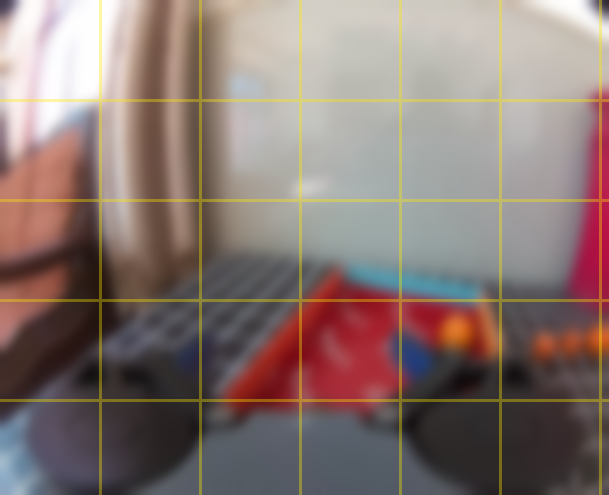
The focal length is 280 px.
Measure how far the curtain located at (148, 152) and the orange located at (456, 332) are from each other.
~57.7 cm
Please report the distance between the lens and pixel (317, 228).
~53.2 cm
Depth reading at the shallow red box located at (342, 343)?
~28.1 cm
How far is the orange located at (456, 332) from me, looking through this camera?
~24.0 cm
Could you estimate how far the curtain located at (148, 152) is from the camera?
~46.6 cm
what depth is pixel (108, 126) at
~40.8 cm
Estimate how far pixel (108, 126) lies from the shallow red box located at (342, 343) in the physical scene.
~55.9 cm
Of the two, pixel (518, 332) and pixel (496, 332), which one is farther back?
pixel (518, 332)
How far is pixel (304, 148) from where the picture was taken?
~48.8 cm
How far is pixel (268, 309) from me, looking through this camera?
~35.0 cm
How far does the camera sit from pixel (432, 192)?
~44.1 cm
